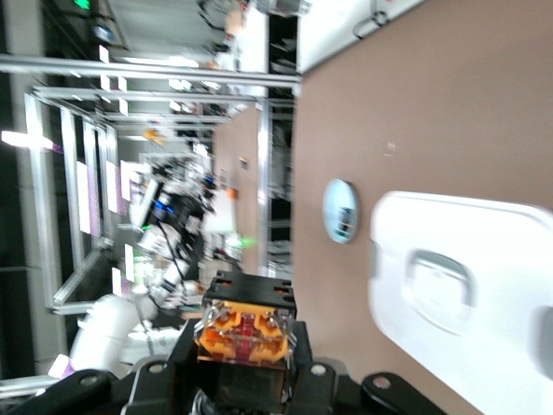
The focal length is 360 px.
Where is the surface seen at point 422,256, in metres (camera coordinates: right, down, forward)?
(0.201, 0.068, 0.497)

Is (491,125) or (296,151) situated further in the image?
(296,151)

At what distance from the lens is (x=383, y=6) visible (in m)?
0.840

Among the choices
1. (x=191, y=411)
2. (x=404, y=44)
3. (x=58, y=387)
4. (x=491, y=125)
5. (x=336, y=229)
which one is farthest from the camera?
(x=336, y=229)

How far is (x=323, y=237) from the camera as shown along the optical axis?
1.222 meters

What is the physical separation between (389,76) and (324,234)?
55.8cm

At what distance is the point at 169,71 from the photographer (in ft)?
4.274

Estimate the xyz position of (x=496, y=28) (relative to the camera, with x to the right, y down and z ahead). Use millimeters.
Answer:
(337, -274, 553)

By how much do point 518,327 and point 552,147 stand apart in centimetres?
25.7

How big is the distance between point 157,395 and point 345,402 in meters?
0.056

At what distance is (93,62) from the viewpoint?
1236 millimetres

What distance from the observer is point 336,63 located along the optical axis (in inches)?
43.27

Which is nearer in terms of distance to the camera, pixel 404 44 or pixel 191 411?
pixel 191 411

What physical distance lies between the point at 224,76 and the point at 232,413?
53.31 inches

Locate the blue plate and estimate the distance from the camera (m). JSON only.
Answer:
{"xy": [340, 211], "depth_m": 1.054}

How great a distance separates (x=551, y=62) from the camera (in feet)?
1.554

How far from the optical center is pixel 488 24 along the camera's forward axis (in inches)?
22.36

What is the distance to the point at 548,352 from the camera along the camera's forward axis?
0.333 meters
